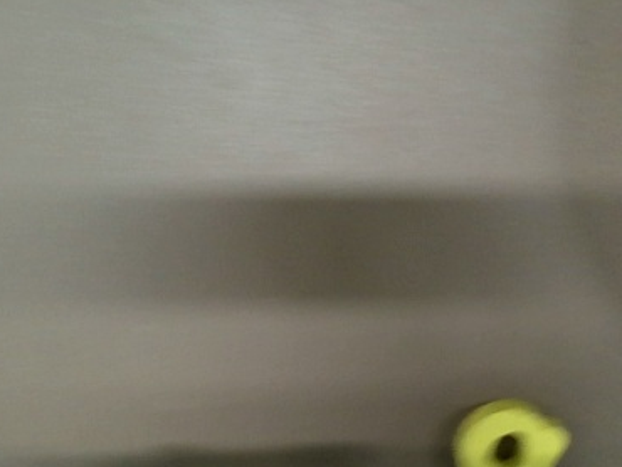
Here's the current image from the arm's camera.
dist the spot at (12, 29) to the letter located at (508, 447) (mm): 171
the spot at (205, 348) depth estimate (mm): 179
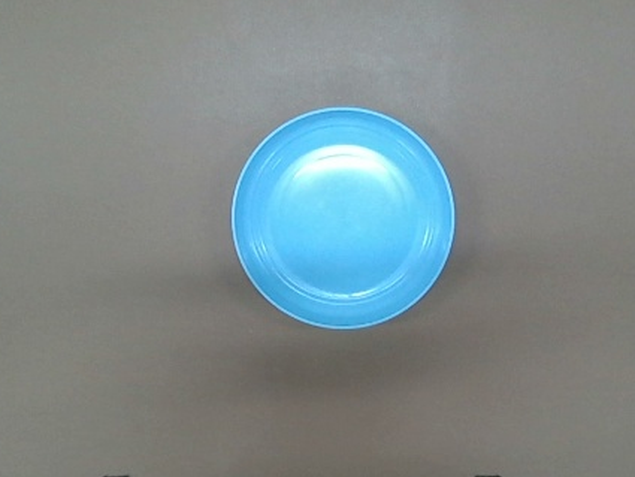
dist the blue plate located at (345, 219) to the spot at (552, 361) (mm): 245
the blue plate located at (345, 219) depth estimate (mm): 537
